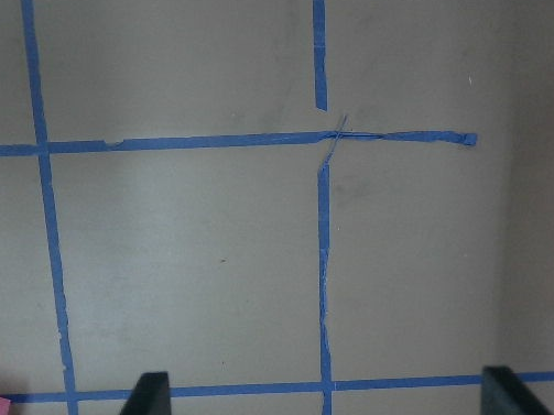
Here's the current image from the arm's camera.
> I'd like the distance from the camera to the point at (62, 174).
The point at (62, 174) sits about 45.1 cm away.
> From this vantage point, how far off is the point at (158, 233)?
Somewhere near 46.1 cm.
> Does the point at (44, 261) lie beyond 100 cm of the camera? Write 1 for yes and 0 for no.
0
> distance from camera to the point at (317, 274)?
It's 46.9 cm away.
